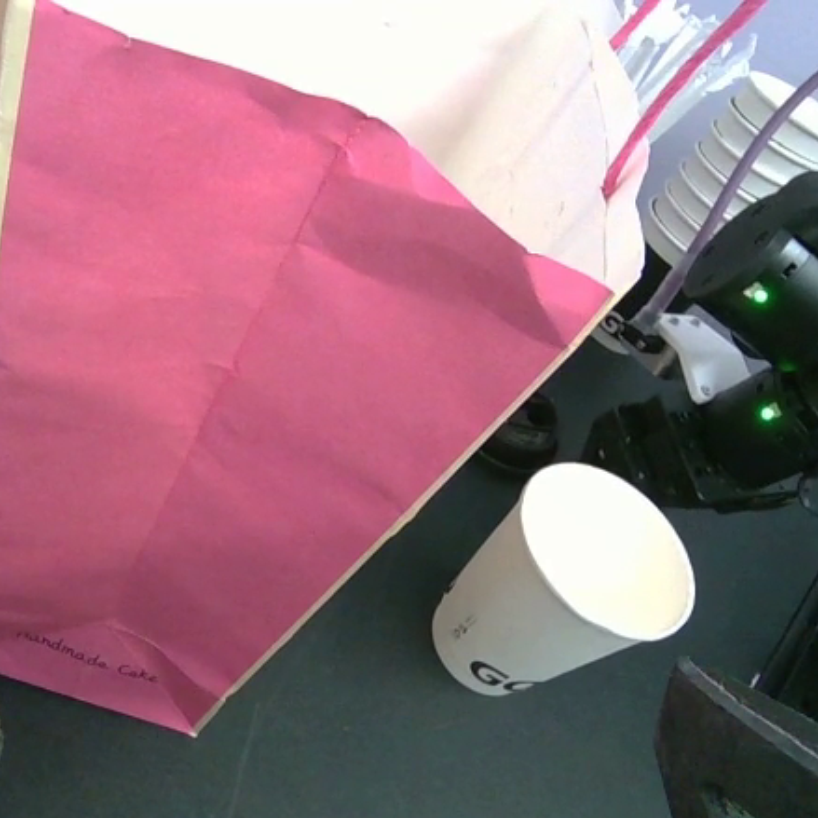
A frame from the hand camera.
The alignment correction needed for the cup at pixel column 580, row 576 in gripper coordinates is 10 cm right and 11 cm down.
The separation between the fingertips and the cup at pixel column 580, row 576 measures 23 cm.
